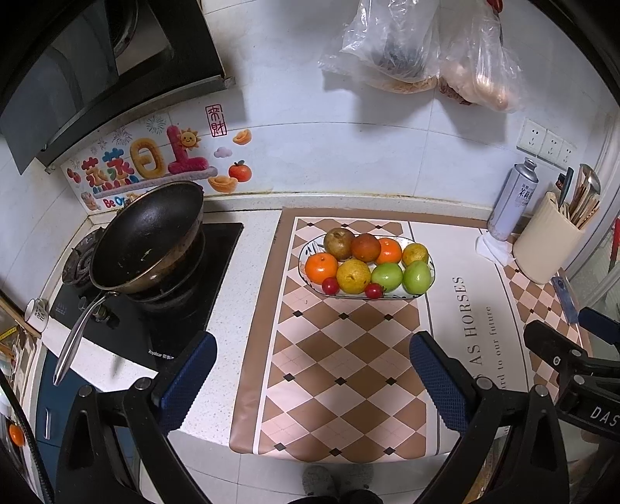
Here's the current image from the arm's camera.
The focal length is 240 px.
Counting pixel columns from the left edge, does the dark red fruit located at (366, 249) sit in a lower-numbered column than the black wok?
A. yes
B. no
B
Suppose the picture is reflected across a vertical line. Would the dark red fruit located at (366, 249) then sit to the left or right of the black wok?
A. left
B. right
A
